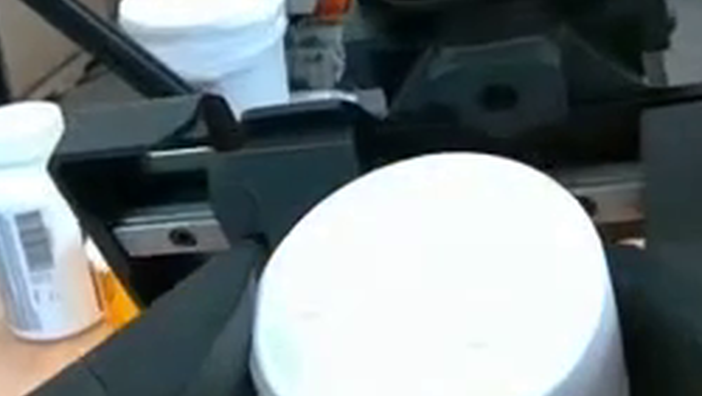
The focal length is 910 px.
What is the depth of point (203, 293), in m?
0.090
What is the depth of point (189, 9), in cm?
228.1
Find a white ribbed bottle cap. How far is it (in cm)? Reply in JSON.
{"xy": [433, 355], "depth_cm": 8.5}
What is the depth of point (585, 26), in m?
0.161
